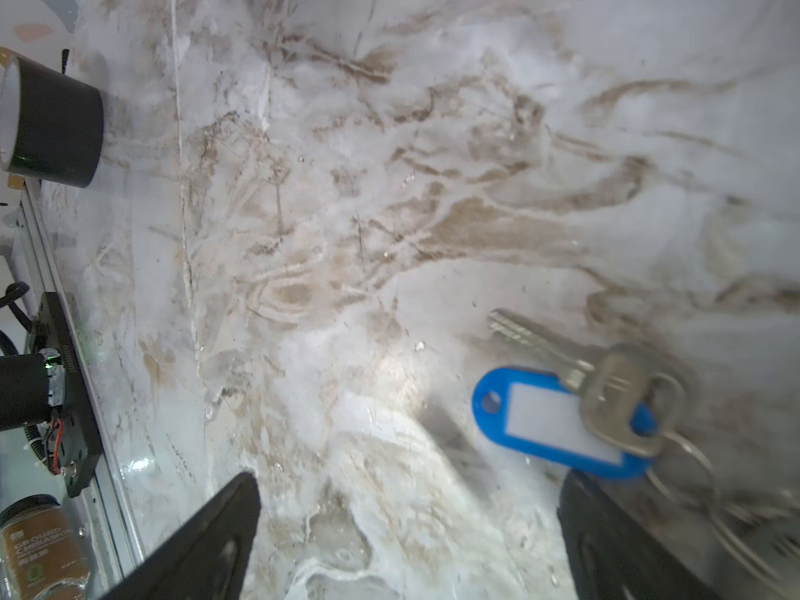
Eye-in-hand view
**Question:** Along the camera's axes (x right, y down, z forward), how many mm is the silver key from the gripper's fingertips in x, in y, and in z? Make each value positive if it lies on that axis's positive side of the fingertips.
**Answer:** (57, -25, -2)

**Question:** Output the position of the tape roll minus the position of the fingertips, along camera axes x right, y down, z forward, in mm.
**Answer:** (-299, -185, 186)

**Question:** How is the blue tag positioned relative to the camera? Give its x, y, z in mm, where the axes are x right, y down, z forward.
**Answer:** (42, 34, 100)

